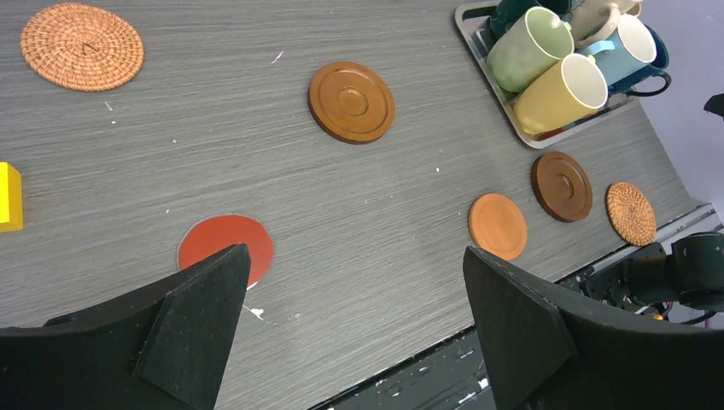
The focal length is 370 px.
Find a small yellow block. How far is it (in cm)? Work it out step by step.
Position in the image: (11, 188)
Opposite edges: (11, 166), (11, 230)
Size in the image = 230 - 166 = 64 px
Actual size ~ 5.2 cm
Depth = focal length * actual size / size in the image = 370 * 5.2 / 64 = 30.1 cm
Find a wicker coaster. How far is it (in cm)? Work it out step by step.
Position in the image: (629, 208)
Opposite edges: (615, 183), (646, 244)
Size in the image = sqrt((646 - 615)**2 + (244 - 183)**2) = 68 px
Actual size ~ 10.7 cm
Depth = focal length * actual size / size in the image = 370 * 10.7 / 68 = 58.2 cm
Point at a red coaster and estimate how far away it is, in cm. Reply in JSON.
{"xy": [224, 231], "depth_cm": 35.8}
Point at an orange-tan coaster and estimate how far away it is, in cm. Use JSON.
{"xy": [496, 221], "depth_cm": 48.1}
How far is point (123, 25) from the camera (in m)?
0.38
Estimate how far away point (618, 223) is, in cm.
57.3
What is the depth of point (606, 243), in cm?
55.4
